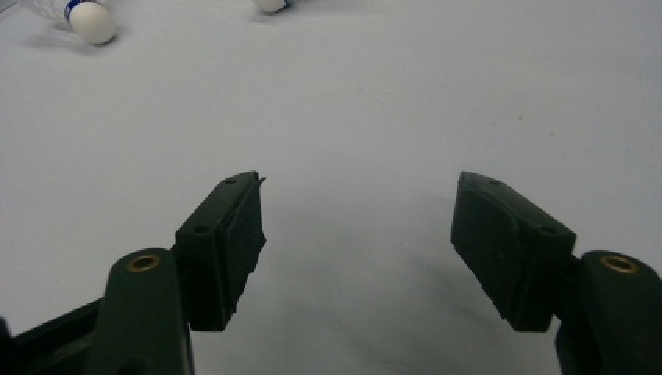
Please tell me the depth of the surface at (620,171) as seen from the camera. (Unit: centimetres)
Around 12.7 centimetres.
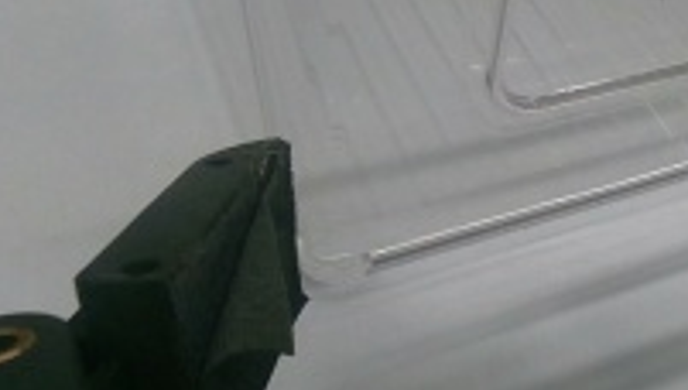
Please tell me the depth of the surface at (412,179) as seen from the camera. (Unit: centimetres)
Around 16.4 centimetres.
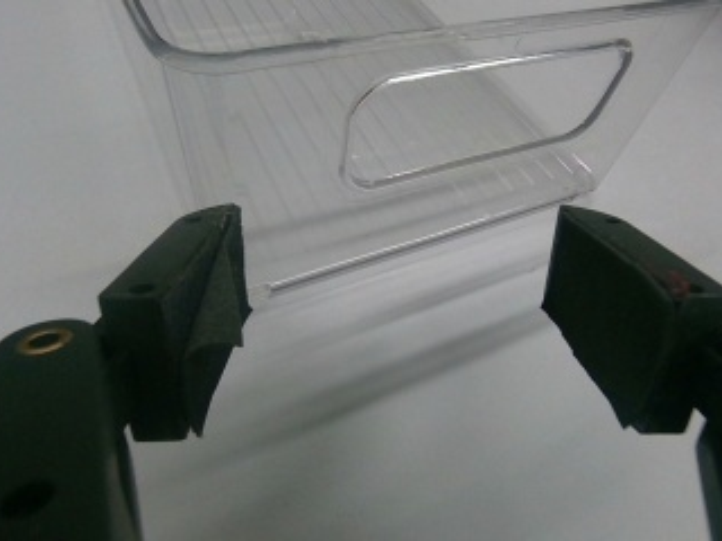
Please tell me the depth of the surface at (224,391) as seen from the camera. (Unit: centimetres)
Around 13.3 centimetres.
